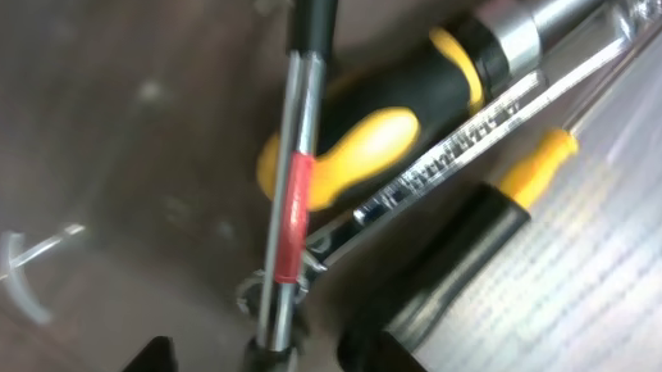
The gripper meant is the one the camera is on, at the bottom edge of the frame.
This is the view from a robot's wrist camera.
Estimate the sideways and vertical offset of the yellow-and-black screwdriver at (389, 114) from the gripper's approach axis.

Right by 2.9 cm, up by 4.5 cm.

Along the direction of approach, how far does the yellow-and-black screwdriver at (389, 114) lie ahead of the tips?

About 4.4 cm.

